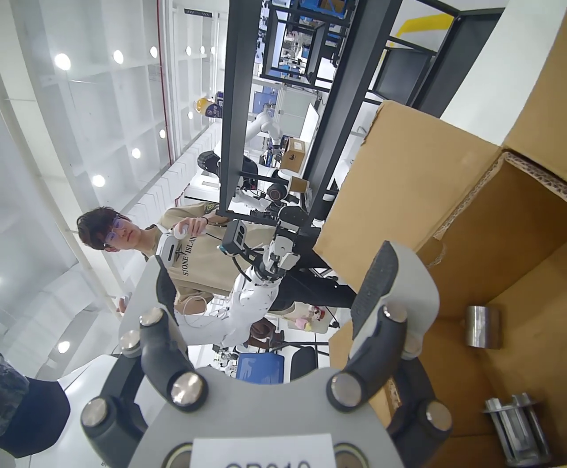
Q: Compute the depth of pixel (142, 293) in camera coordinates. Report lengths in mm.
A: 90 millimetres
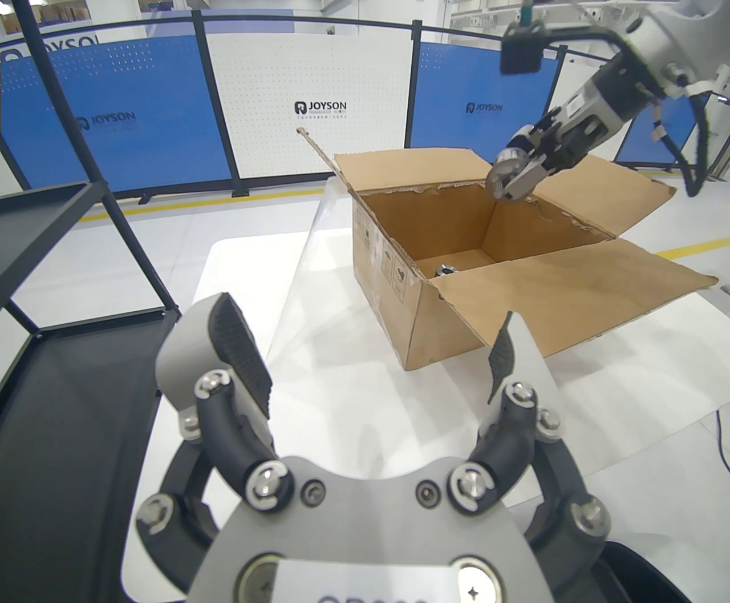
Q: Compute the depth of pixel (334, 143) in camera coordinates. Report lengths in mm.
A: 2281 millimetres
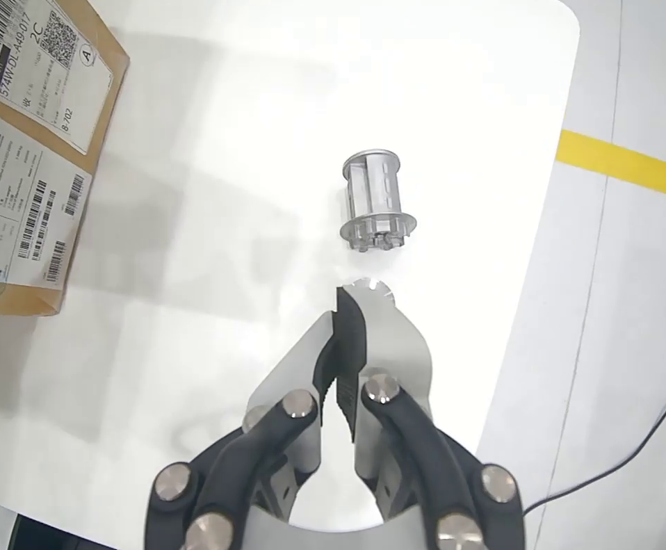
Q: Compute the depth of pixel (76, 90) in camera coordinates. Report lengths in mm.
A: 252 millimetres
